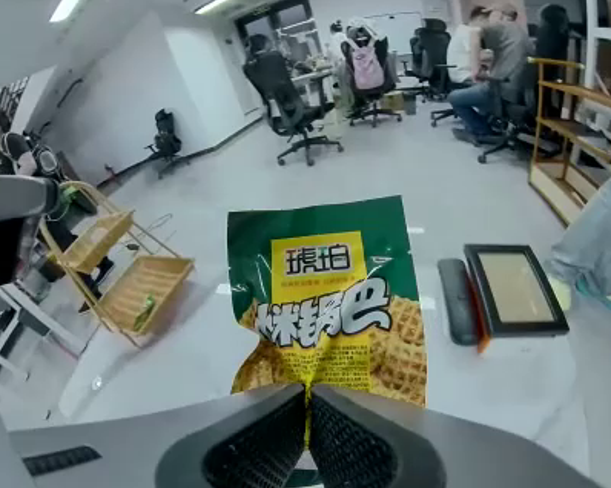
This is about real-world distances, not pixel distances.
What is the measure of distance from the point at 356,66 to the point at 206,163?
2.509m

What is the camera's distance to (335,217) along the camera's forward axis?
0.140 metres

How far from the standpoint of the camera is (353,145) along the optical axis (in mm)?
2263

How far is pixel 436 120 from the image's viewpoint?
7.423 ft

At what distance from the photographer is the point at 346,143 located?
7.730ft

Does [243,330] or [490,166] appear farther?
[490,166]

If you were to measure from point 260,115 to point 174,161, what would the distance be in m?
2.474

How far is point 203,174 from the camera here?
3.013 m

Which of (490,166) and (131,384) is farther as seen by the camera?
(490,166)

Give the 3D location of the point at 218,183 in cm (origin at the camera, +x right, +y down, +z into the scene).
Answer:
(-95.4, -68.1, 248.2)

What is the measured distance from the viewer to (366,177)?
5.504 ft

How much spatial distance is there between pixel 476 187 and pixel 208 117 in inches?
167.68

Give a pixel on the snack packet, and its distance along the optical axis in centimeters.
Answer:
(329, 310), 12.3 centimeters

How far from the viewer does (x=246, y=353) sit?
1.170ft

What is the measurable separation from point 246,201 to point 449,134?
202.9 centimetres

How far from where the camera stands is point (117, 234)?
378 millimetres

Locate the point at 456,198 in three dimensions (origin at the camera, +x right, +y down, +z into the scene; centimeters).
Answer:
(88.8, -28.5, 123.1)

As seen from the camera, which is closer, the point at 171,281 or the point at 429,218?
the point at 171,281
